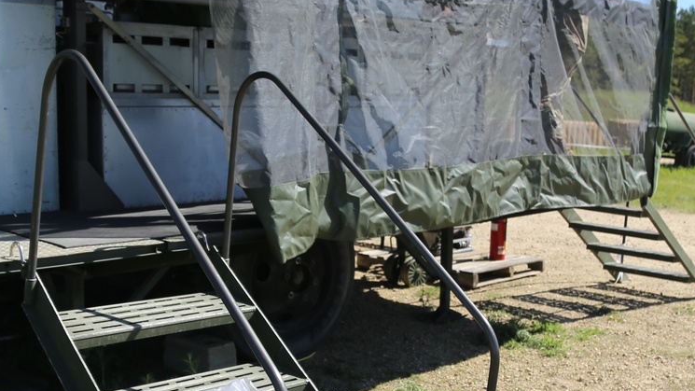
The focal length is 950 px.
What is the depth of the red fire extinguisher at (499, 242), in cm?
835.2
